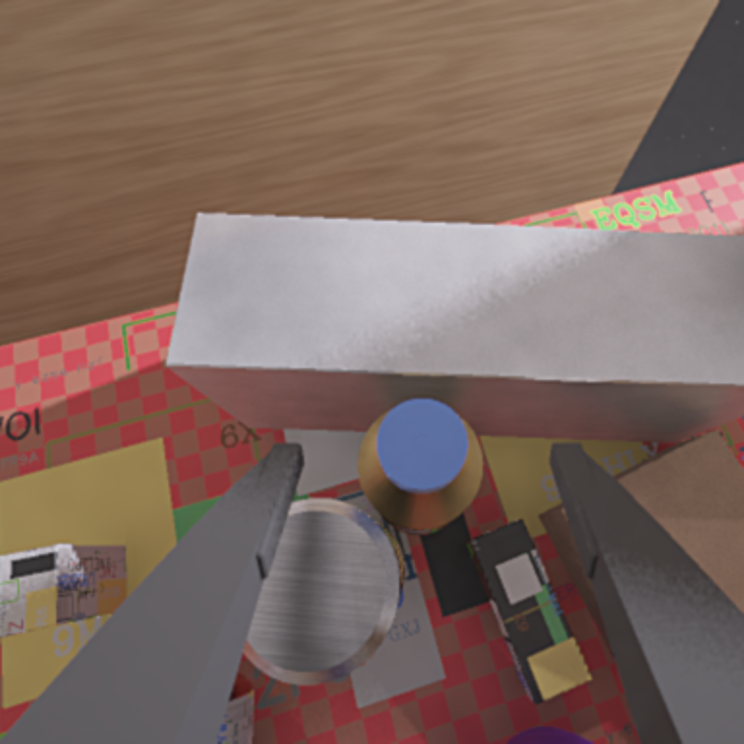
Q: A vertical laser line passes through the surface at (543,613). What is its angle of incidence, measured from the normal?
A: 0°
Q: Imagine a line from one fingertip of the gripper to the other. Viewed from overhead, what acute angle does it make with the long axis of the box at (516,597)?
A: 69°
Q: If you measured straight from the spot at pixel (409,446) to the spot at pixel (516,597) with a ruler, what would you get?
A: 13 centimetres
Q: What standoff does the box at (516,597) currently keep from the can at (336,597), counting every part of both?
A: 4 centimetres
